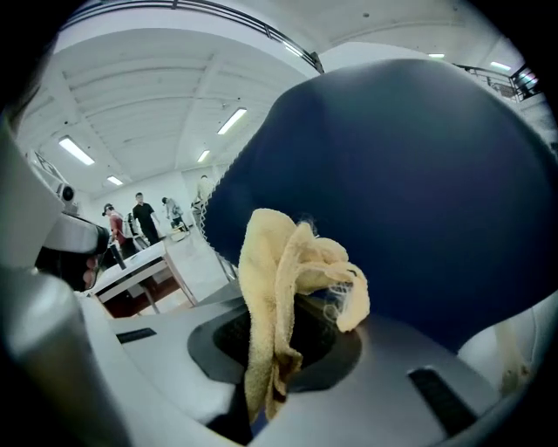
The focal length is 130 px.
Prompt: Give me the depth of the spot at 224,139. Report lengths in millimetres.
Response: 3647 millimetres.

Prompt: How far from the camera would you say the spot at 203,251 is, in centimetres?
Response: 259.0 centimetres.

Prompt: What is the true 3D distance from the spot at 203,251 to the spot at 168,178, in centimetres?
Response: 399.7 centimetres.

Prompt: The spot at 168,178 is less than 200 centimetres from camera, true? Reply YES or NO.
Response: NO.

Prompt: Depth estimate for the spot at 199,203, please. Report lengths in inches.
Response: 123.2 inches.

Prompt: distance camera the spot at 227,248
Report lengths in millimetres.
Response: 195 millimetres.

